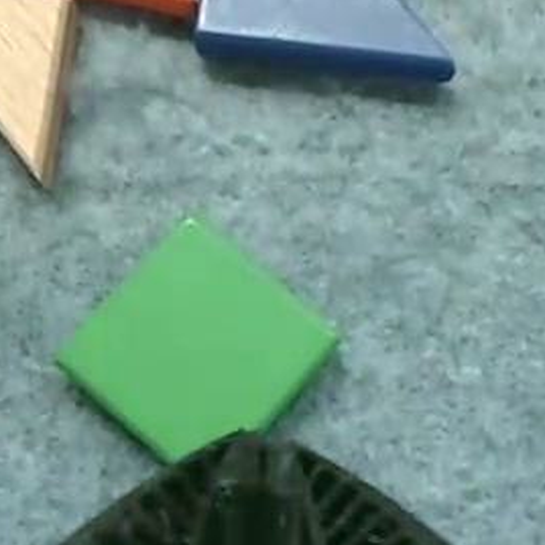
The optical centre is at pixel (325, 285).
Locate the green square in 3D relative to the camera. Output x, y, z in cm, where the axes are x forward, y right, z down.
(15.7, -2.2, 0.9)
